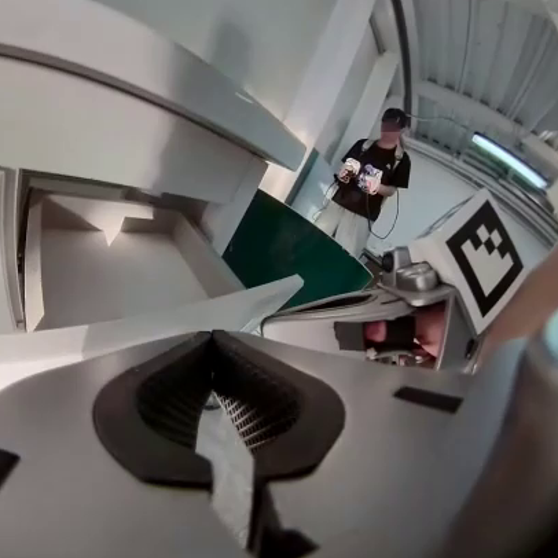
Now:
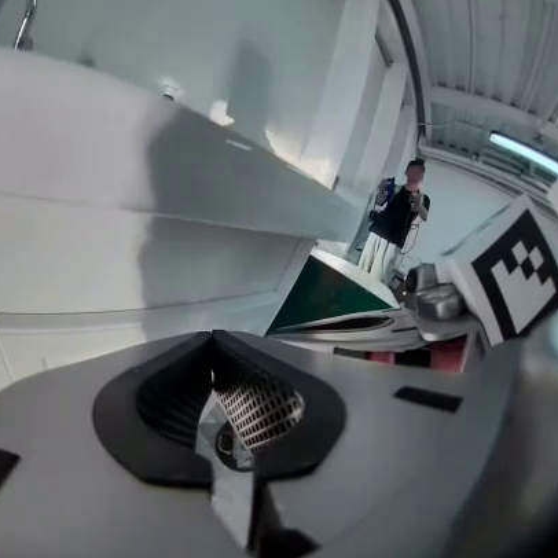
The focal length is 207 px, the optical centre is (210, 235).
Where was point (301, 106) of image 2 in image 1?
[286, 76]
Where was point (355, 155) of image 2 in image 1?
[336, 133]
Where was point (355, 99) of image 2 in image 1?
[339, 77]
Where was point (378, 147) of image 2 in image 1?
[360, 128]
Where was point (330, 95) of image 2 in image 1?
[316, 70]
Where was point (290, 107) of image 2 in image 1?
[274, 76]
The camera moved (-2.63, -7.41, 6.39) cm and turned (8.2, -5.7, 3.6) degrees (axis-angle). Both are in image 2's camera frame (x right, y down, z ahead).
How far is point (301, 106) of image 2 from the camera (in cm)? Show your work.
Match in image 1: (286, 76)
Lens distortion: too large to triangulate
Depth ~ 96.2 cm
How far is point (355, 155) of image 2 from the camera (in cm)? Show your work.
Match in image 1: (336, 133)
Lens distortion: too large to triangulate
Depth ~ 150.9 cm
